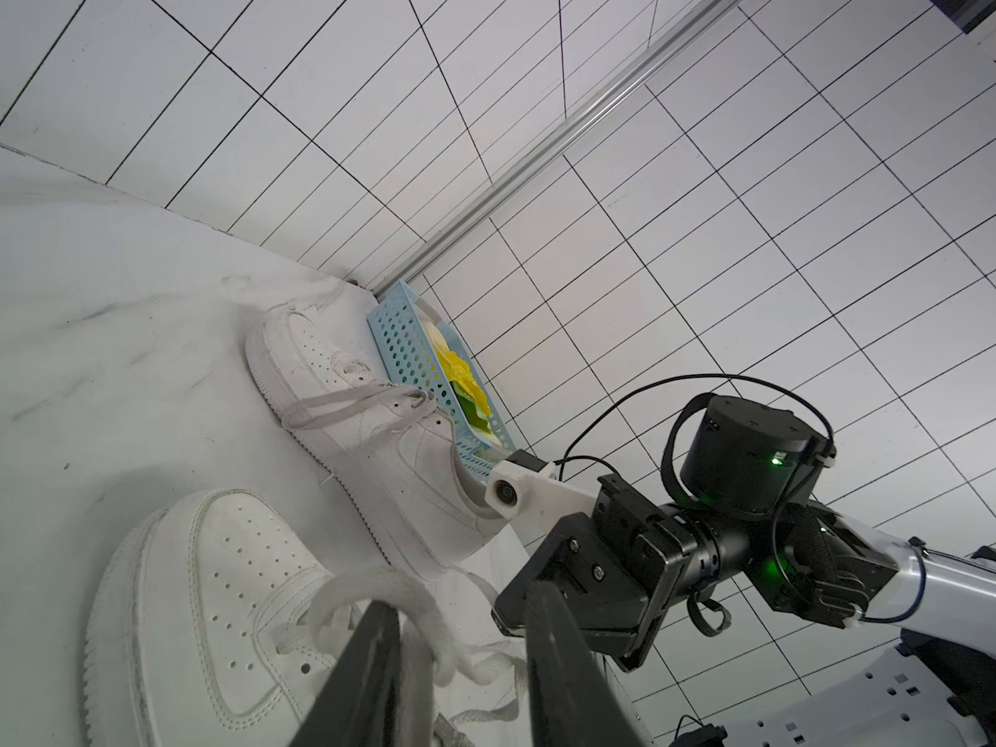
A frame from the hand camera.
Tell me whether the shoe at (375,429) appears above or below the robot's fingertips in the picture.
above
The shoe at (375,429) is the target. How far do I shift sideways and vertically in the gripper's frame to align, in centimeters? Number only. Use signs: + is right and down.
-5.3, 10.7
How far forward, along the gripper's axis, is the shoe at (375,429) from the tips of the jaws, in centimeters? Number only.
22.9
